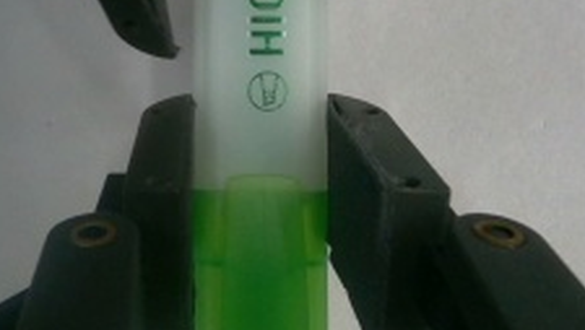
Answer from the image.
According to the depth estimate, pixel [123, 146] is 135 mm from the camera.
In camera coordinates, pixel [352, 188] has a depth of 80 mm.
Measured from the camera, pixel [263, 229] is 79 mm away.
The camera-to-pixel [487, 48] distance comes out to 152 mm.
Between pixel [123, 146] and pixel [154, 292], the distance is 69 mm.
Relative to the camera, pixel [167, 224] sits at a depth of 71 mm.
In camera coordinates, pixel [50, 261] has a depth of 61 mm.
